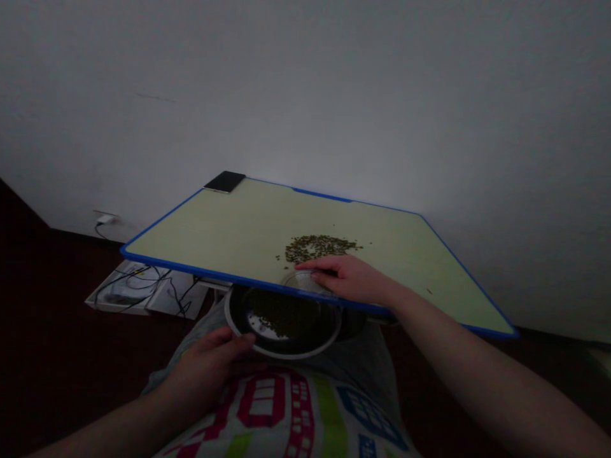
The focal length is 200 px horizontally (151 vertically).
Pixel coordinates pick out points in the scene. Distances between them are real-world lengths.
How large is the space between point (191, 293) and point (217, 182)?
20.42 inches

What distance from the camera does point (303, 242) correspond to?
40.7cm

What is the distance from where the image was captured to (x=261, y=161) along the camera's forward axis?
59.1 cm

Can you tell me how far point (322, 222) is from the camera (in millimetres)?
501

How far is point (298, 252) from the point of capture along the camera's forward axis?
37.9cm

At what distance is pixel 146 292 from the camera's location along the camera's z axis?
75.8 centimetres

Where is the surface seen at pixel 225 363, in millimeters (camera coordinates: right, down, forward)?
(-83, 188, 198)

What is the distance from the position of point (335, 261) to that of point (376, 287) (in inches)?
2.49

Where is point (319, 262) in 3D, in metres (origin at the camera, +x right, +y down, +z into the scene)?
(0.019, 0.064, 0.295)

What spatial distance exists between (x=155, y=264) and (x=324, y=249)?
0.971 feet

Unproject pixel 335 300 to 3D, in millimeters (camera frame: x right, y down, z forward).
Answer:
(44, 146, 318)

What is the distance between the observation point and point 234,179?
0.563 meters

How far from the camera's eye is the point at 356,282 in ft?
0.873

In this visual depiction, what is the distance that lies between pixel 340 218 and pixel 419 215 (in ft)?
0.893

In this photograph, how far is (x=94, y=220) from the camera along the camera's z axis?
2.564 ft

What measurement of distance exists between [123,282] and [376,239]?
101.4cm

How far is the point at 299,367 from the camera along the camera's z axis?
0.904ft
